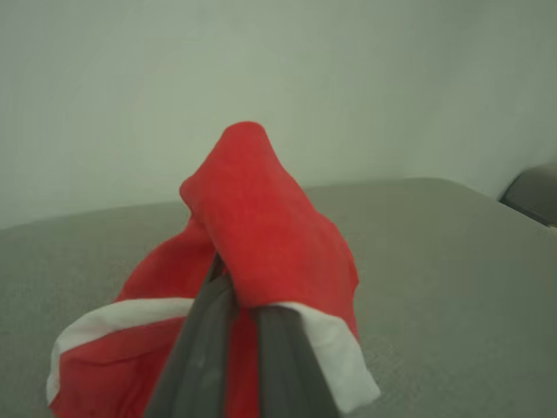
Pick the nearer of the spot at x=323, y=65 and the spot at x=412, y=298.

spot at x=412, y=298

Looking at this photo, is the spot at x=451, y=321 farther from the camera than the spot at x=428, y=258?

nope

Compute the depth of the spot at x=272, y=55 in camera coordinates. (in millimetres) Leave out the unit.

386

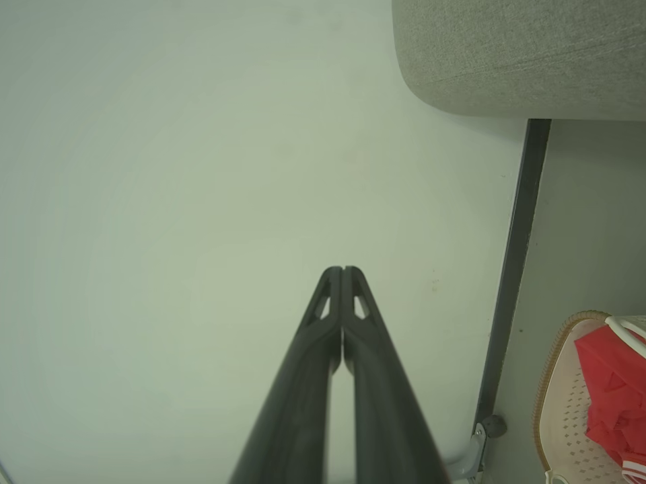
Pick the nearer of the spot at x=233, y=312 and the spot at x=591, y=50.

spot at x=591, y=50

Looking at this photo, is the spot at x=430, y=24 farther from the camera than the spot at x=554, y=176?

nope

Compute the depth of the spot at x=256, y=400 in camera coordinates. (in millimetres) Leave out the unit.

794

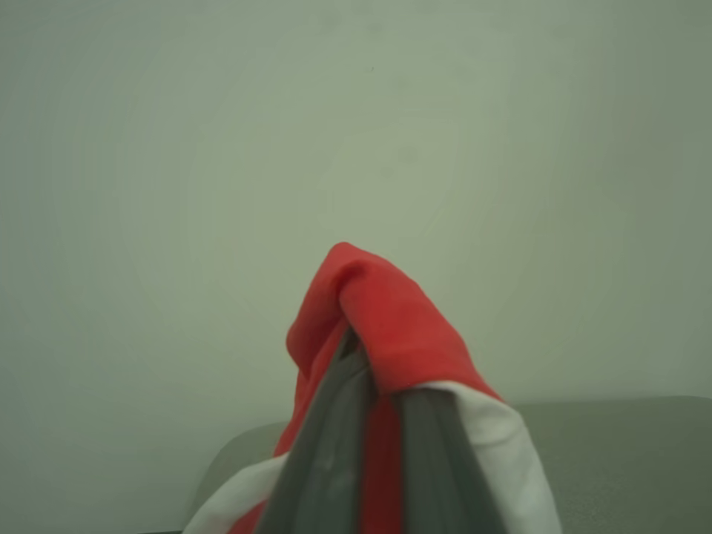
Looking at this photo, is the spot at x=58, y=409 farther from the camera than the spot at x=378, y=47?

yep

Compute the depth of the spot at x=475, y=84 in camera coordinates. (in millimetres) Leave out the unit.

510

